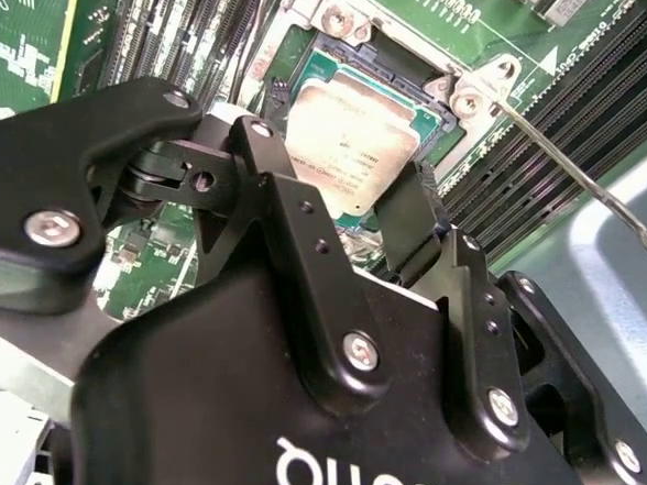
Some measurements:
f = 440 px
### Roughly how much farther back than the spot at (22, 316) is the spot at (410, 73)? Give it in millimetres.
67 mm

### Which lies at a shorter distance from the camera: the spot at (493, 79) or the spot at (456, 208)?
the spot at (493, 79)

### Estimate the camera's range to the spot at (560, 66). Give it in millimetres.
128 mm

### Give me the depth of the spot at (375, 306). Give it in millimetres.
89 mm

